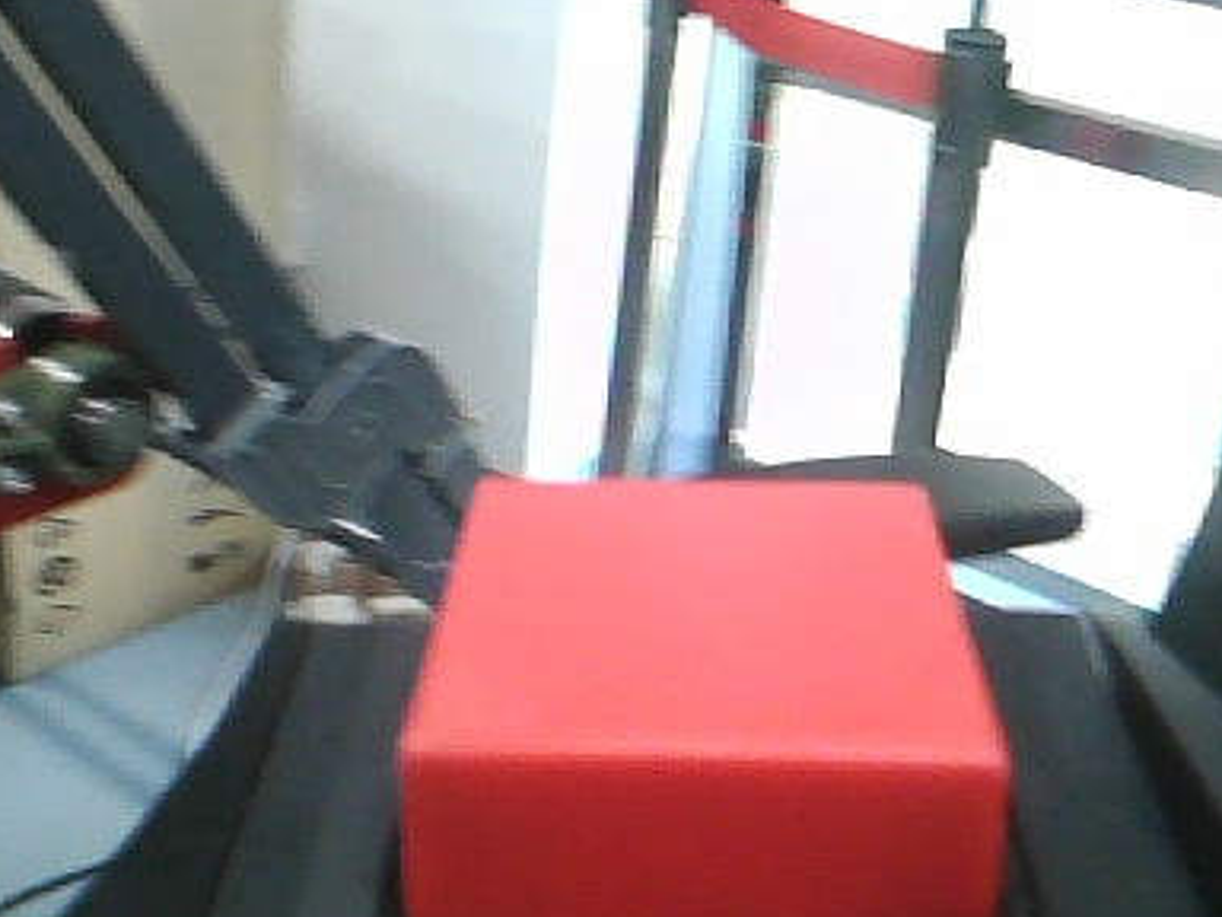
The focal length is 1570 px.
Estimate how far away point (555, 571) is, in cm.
9.5
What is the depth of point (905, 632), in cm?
9.0
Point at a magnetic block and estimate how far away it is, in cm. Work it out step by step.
Position in the image: (698, 823)
Edges: (402, 792), (1010, 792)
Apparent size = 1010 − 402 = 608 px
True size ≈ 3.1 cm
Distance = focal length × true size ÷ apparent size = 1570 × 3.1 ÷ 608 = 8.0 cm
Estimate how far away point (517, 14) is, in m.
1.528
